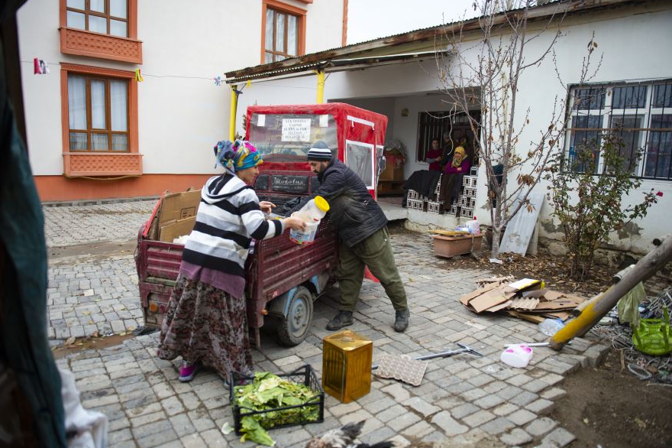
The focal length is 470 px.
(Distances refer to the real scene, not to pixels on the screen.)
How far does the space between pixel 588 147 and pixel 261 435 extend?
6440mm

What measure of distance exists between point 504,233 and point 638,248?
80.4 inches

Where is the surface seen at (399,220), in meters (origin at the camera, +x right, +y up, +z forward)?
(1.43, 0.08, 10.75)

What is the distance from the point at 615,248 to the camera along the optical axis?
7390mm

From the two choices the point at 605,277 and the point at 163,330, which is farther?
the point at 605,277

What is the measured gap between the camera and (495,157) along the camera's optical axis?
8.94 m

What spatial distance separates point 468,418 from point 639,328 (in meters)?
2.31

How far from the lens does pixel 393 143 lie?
13694mm

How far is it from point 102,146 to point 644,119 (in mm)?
13095

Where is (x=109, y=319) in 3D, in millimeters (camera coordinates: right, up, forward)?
(-2381, -999, 4973)

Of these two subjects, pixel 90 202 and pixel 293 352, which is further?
pixel 90 202

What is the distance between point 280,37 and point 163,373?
15863 mm

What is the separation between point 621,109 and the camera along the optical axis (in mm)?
7405

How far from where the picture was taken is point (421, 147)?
13.3m

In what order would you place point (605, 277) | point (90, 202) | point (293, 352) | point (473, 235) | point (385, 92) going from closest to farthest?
point (293, 352) < point (605, 277) < point (473, 235) < point (385, 92) < point (90, 202)

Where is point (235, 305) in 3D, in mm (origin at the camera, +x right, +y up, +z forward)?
(-743, -601, 3505)

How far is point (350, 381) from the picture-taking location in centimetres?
343

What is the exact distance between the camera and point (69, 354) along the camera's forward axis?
165 inches

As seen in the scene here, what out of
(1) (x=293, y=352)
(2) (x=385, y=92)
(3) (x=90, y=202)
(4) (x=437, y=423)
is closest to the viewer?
(4) (x=437, y=423)

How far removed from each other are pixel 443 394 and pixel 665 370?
2.15 metres

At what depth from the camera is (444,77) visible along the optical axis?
27.7 ft

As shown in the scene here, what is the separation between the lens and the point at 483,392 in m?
3.72

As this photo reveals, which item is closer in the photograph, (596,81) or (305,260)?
(305,260)
